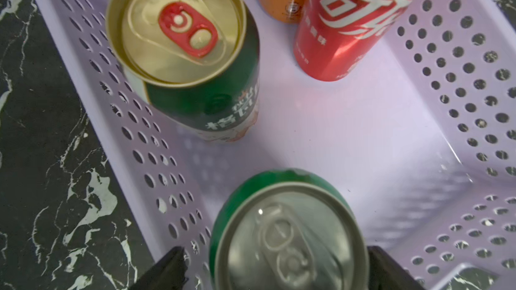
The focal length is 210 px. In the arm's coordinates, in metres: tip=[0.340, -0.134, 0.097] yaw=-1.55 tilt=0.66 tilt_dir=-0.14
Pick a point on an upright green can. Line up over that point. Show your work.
Upright green can: pixel (286, 258)
Where the gripper would land: (278, 257)
Offset right in the image ≈ 0.001 m
Offset up in the image ≈ 0.006 m
Image right, in the arm's axes = (cos(yaw), sin(yaw)) = (cos(-1.55), sin(-1.55)) = (0.021, -1.000)
Image up, in the arm's axes = (-sin(yaw), cos(yaw)) = (1.000, 0.021)
Move = offset right × image right + offset up × image up = 0.001 × (0.021, -1.000) + 0.006 × (1.000, 0.021) = (0.006, -0.001) m
New position = tip + move = (0.340, -0.134) + (0.006, -0.001) = (0.346, -0.135) m
Length of the move = √(0.006² + (-0.001)²) = 0.006 m
Already lined up (within 0.02 m)? 0.006 < 0.02, so yes
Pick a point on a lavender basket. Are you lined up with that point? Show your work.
Lavender basket: pixel (469, 103)
Where the gripper would land: (278, 257)
Offset right in the image ≈ 0.175 m
Offset up in the image ≈ 0.093 m
Image right, in the arm's axes = (cos(yaw), sin(yaw)) = (cos(-1.55), sin(-1.55)) = (0.021, -1.000)
Image up, in the arm's axes = (-sin(yaw), cos(yaw)) = (1.000, 0.021)
Move = offset right × image right + offset up × image up = 0.175 × (0.021, -1.000) + 0.093 × (1.000, 0.021) = (0.097, -0.173) m
New position = tip + move = (0.340, -0.134) + (0.097, -0.173) = (0.437, -0.307) m
Length of the move = √(0.097² + (-0.173)²) = 0.198 m
Lined up (within 0.02 m)? 0.198 ≥ 0.02, so no
